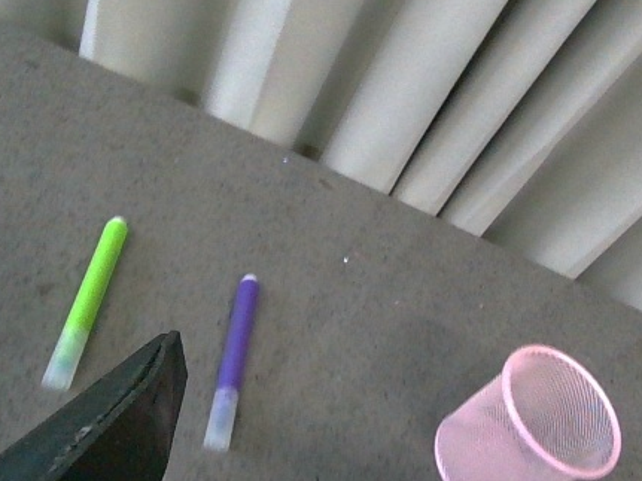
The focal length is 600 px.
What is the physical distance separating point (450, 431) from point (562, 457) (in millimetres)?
78

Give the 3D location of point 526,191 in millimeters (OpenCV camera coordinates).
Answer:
(223, -53, 630)

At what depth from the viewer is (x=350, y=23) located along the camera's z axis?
1.701ft

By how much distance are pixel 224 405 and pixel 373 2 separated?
351mm

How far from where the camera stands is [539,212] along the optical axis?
644 millimetres

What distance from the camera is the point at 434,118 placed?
0.57 m

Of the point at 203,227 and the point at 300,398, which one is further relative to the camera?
the point at 203,227

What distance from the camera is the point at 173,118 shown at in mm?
562

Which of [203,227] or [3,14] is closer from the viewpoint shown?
[203,227]

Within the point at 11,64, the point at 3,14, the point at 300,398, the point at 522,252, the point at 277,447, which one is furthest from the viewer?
the point at 522,252

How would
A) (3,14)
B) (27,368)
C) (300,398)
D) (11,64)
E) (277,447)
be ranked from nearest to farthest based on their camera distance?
(27,368), (277,447), (300,398), (11,64), (3,14)

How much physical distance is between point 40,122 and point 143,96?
104 mm

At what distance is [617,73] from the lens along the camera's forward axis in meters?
0.47

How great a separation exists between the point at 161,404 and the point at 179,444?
11.58 inches

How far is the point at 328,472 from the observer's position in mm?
388

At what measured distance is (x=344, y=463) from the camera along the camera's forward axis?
0.40m

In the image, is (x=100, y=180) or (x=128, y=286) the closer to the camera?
(x=128, y=286)

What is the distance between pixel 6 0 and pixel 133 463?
59.7 centimetres

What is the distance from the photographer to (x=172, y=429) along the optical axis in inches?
3.88

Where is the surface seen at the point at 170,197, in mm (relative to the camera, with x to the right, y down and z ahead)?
(-122, -35, 494)

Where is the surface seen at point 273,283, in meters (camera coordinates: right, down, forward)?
(-0.037, 0.034, 0.476)

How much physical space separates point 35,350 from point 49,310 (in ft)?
0.10

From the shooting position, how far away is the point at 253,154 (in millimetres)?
574
